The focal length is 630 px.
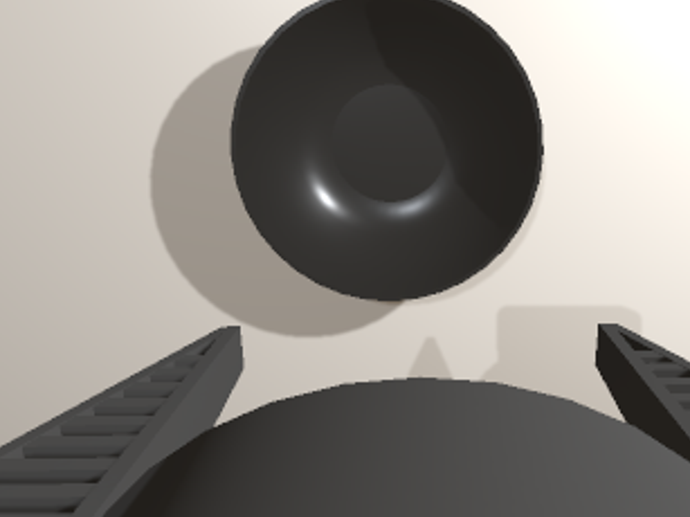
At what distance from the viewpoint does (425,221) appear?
16.50 inches

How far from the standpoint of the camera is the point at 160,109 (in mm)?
425

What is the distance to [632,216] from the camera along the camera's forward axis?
1.361 feet

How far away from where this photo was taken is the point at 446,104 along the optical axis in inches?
15.79

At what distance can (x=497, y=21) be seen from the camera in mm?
389

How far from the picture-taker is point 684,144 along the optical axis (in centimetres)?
39.8

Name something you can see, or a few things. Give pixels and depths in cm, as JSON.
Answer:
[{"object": "bowl", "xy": [387, 142], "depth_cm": 41.3}]

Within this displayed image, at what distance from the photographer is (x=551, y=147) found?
0.407 meters

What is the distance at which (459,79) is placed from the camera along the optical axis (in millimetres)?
387
